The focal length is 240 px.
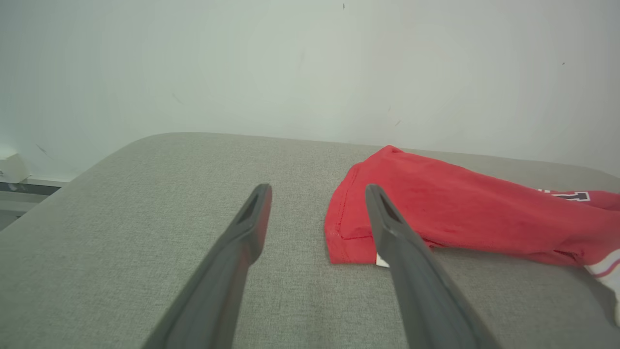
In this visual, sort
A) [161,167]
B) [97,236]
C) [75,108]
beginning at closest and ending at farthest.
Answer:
[97,236], [161,167], [75,108]

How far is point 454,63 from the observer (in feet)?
1.78

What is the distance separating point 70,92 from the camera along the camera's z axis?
0.58m

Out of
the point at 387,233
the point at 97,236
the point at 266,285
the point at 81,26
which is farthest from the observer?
the point at 81,26

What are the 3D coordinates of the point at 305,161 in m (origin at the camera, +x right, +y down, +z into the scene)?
(-0.005, -0.035, 0.367)

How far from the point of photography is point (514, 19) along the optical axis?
0.50 metres

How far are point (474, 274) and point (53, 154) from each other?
103.8 cm

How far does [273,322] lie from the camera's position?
17.7 cm

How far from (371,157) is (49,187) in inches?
38.76

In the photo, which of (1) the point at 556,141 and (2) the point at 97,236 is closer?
(2) the point at 97,236

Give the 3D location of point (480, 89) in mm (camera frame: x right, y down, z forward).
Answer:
(429, -236, 574)

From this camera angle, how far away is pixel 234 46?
530mm

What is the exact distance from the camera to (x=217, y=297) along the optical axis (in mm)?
62

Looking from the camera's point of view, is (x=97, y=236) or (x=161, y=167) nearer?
(x=97, y=236)

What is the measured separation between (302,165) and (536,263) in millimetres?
297

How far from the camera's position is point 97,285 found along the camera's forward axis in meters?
0.19

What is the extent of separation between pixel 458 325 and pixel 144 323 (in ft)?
0.69

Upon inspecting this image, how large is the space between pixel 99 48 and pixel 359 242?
2.386ft

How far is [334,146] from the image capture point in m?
0.44

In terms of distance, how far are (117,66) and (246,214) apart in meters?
0.70

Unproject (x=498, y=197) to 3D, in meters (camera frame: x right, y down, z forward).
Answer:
(0.196, 0.014, 0.238)

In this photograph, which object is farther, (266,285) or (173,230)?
(173,230)

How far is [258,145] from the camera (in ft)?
1.36
